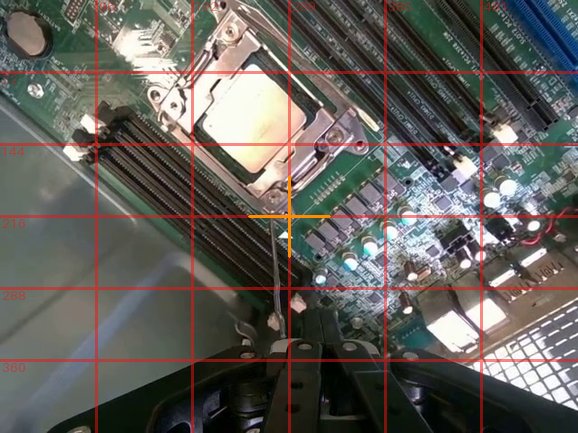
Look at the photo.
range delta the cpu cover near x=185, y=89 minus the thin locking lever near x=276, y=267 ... -3.1 centimetres.
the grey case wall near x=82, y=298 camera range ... 15.5 centimetres.
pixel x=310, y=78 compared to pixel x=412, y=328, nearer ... Pixel x=310, y=78.
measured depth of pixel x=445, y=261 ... 20.2 centimetres.
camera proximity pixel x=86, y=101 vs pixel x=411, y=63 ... Pixel x=411, y=63.
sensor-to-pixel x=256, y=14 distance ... 16.3 centimetres.
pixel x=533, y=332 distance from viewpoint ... 17.0 centimetres.
